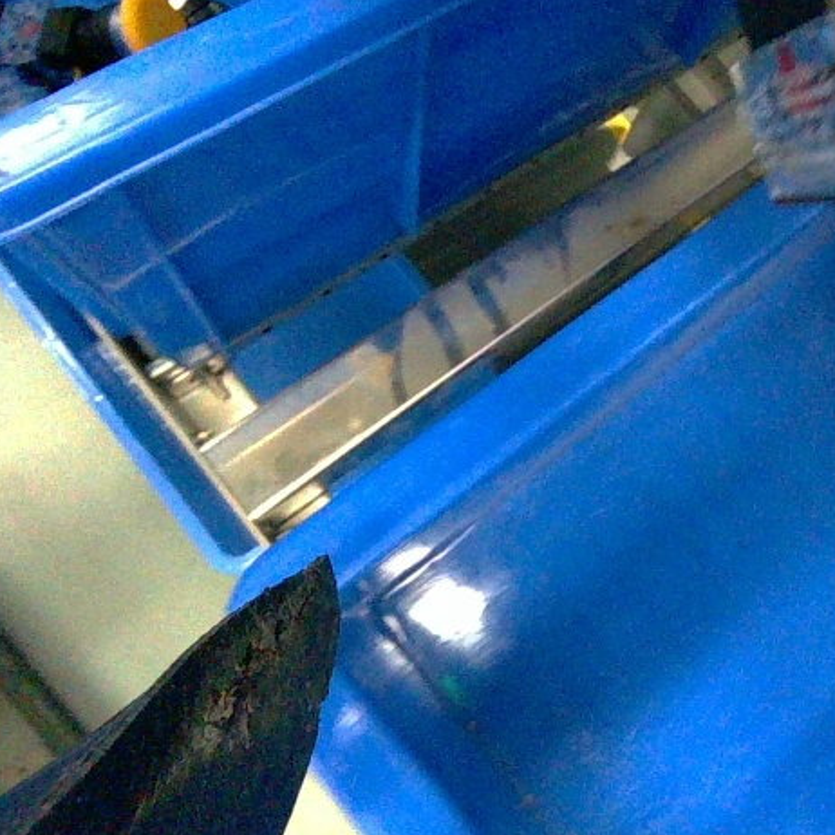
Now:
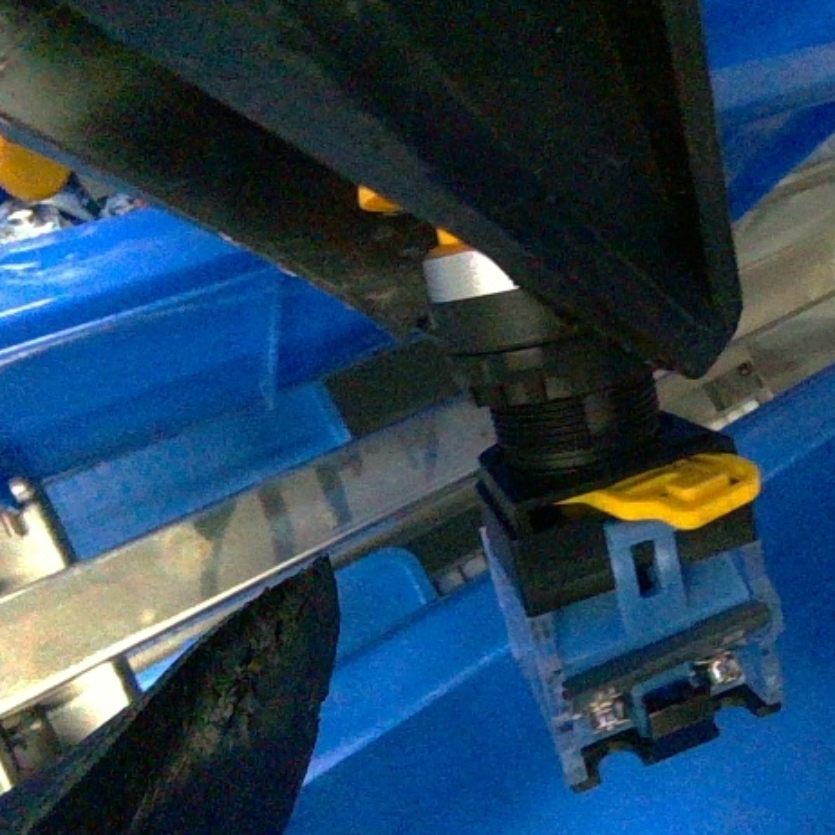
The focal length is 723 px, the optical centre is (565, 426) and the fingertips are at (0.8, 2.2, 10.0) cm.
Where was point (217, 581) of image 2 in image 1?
[405, 388]
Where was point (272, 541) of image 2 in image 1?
[443, 348]
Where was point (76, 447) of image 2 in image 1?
[259, 293]
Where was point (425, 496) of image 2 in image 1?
[569, 290]
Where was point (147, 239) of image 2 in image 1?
out of view
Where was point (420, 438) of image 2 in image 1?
[551, 242]
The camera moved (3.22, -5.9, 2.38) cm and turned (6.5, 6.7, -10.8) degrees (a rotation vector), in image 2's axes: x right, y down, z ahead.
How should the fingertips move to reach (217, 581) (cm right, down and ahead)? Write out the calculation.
Same point in image 1: (405, 388)
Lens distortion: small
With the camera's turn undone = (405, 388) rotated by (-6.5, -6.7, 10.8) degrees = (317, 431)
Shift in y = 431 - 581 = -150 px
Pixels from centre = 431 - 426 = 5 px
Depth = (focal length × move down - pixels from centre × move ahead) / shift = (723 × (-5.9) - 5 × 2.38) / (-150) = (-4265.7 - 11.9) / (-150) = -4277.6 / (-150) = 28.5 cm
Right of the camera = (x - centre x) × depth / focal length = (217 - 565) × 28.5 / 723 = -13.7 cm
Down from the camera = (y - centre y) × depth / focal length = (581 - 426) × 28.5 / 723 = 6.1 cm
From the fingertips = (right, down, depth) - fingertips = (-13.7, 6.1, 28.5) - (0.8, 2.2, 10.0) = (-14.5, 3.9, 18.5) cm
Is that point where the fingertips would close? no
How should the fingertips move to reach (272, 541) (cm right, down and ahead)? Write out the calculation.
Same point in image 1: (443, 348)
Lens distortion: small
With the camera's turn undone = (443, 348) rotated by (-6.5, -6.7, 10.8) degrees = (365, 399)
Shift in y = 399 - 541 = -142 px
Pixels from centre = 399 - 426 = -27 px
Depth = (focal length × move down - pixels from centre × move ahead) / shift = (723 × (-5.9) - (-27) × 2.38) / (-142) = (-4265.7 - (-64.26)) / (-142) = -4201.44 / (-142) = 29.6 cm
Right of the camera = (x - centre x) × depth / focal length = (272 - 565) × 29.6 / 723 = -12.0 cm
Down from the camera = (y - centre y) × depth / focal length = (541 - 426) × 29.6 / 723 = 4.7 cm
From the fingertips = (right, down, depth) - fingertips = (-12.0, 4.7, 29.6) - (0.8, 2.2, 10.0) = (-12.8, 2.5, 19.6) cm
Is that point where the fingertips would close? no
